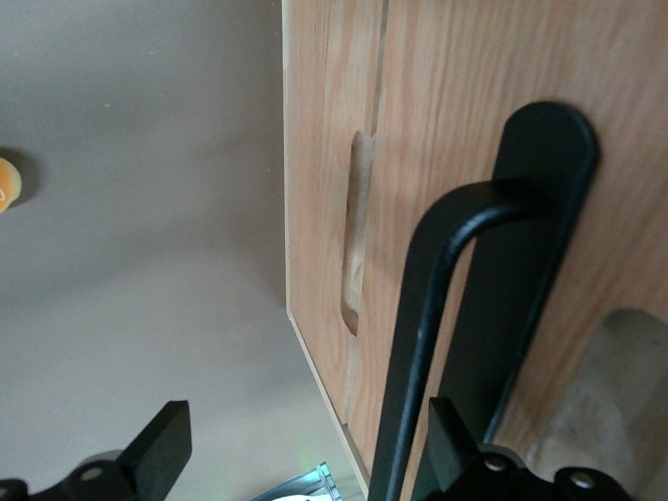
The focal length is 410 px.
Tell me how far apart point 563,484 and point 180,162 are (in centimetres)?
31.4

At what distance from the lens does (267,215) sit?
372 millimetres

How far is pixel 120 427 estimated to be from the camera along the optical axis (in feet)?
1.425

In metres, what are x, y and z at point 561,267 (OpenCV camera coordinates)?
(0.060, 0.003, 0.107)

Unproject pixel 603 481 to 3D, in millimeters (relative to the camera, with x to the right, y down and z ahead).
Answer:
(62, 52, 93)

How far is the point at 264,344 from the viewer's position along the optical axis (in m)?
0.447

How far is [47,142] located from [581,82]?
0.323 metres

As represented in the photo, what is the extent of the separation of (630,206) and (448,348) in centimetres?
8.4

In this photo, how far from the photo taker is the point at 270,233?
0.381 m

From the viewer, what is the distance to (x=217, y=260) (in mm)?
375

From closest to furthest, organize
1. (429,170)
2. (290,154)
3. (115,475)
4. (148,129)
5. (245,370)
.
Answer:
(115,475) → (429,170) → (148,129) → (290,154) → (245,370)

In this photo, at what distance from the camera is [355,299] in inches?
9.69

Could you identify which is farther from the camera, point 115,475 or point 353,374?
point 353,374

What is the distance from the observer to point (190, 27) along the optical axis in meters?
0.279

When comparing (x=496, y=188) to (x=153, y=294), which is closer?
(x=496, y=188)

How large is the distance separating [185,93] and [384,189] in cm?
19.2

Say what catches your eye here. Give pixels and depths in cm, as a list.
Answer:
- top drawer [459, 93]: 13.5 cm

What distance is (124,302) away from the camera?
0.363 metres
